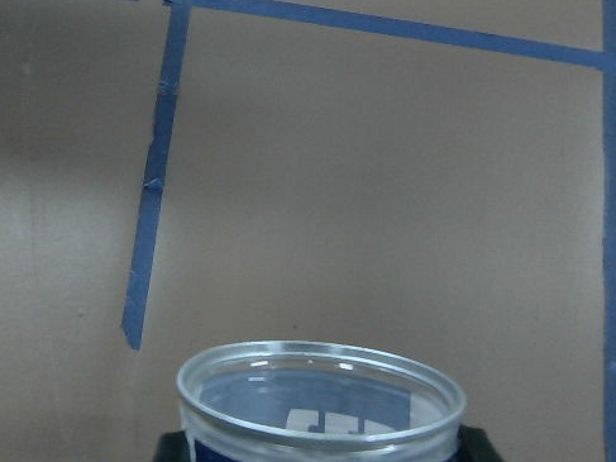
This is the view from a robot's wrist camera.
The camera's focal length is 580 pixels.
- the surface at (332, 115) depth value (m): 0.31
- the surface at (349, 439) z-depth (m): 0.13
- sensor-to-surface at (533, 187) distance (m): 0.32
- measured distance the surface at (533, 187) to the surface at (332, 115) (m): 0.11
